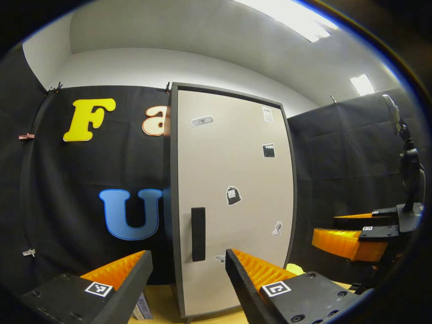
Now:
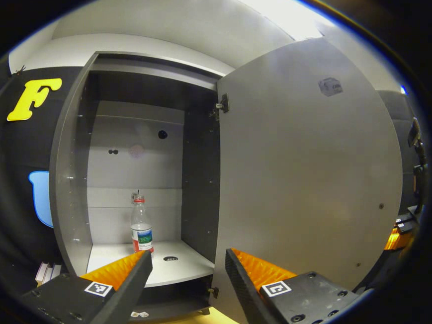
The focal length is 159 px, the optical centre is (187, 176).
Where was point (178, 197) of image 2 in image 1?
hidden
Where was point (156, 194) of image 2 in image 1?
hidden
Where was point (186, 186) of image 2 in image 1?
hidden
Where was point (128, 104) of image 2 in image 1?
hidden
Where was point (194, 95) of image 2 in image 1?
hidden
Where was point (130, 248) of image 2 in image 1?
hidden
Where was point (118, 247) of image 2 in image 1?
hidden
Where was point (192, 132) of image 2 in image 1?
hidden
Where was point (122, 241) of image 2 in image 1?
hidden
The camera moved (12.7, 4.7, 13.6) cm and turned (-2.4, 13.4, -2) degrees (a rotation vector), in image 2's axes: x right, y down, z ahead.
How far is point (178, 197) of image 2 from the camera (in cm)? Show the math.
In image 1: hidden, so can't triangulate
Depth ≈ 63.2 cm
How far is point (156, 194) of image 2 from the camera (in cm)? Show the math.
In image 1: hidden, so can't triangulate
Depth ≈ 59.4 cm
